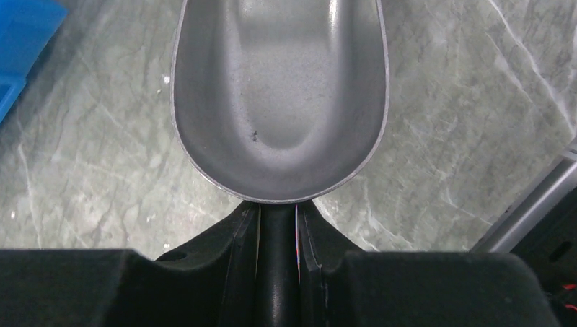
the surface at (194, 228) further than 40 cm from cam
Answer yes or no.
No.
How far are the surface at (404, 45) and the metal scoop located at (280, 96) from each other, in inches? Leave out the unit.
3.1
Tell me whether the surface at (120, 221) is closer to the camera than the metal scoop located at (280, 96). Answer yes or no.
No.
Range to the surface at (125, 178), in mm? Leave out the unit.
191
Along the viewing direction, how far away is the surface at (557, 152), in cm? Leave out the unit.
18.1
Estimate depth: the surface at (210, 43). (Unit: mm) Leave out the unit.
134
